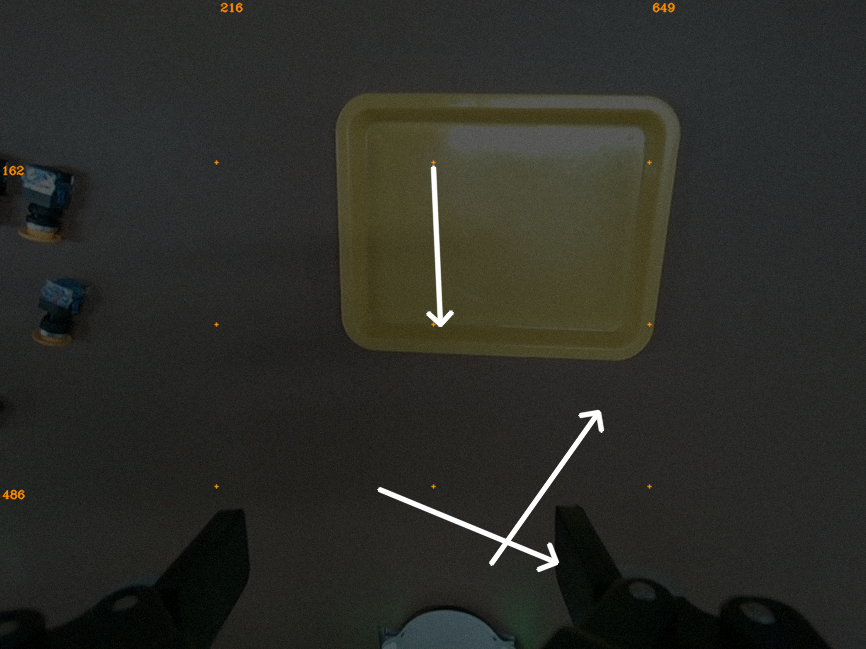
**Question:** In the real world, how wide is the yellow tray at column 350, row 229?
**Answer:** 33.4 centimetres

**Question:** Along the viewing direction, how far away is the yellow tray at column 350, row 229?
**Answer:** 54.6 centimetres

